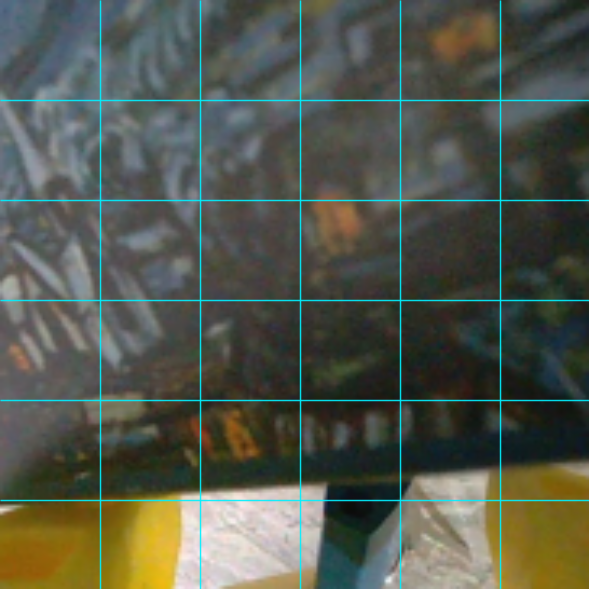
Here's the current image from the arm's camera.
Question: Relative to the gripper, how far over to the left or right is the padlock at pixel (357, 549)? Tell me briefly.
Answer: Close to 0.3 centimeters to the right.

